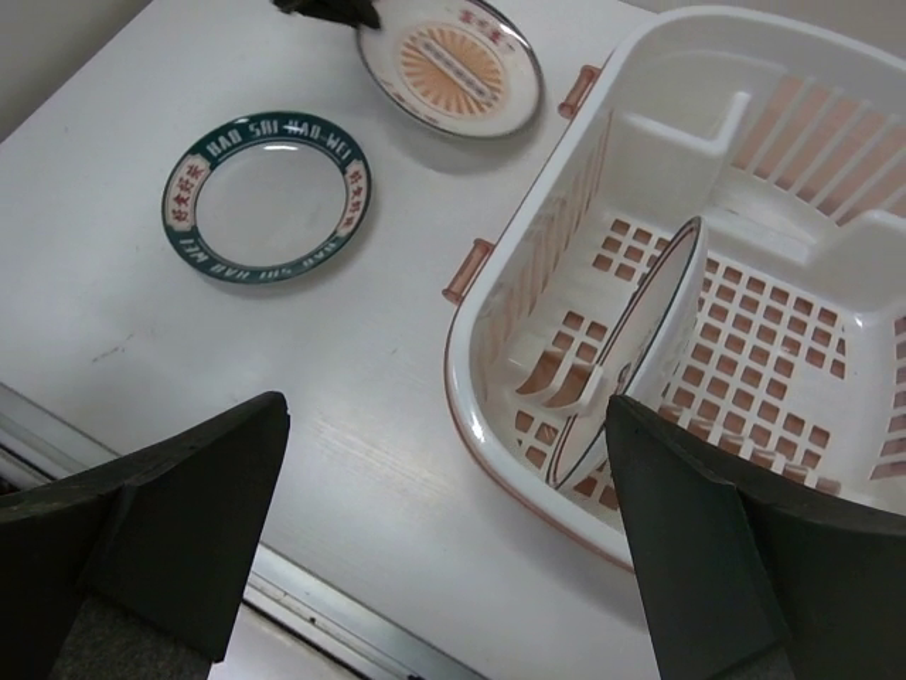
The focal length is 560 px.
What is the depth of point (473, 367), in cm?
31.6
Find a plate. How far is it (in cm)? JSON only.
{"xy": [269, 194], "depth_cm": 54.2}
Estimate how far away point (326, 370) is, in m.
0.477
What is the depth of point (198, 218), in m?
0.530
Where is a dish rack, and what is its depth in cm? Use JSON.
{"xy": [753, 121], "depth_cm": 46.9}
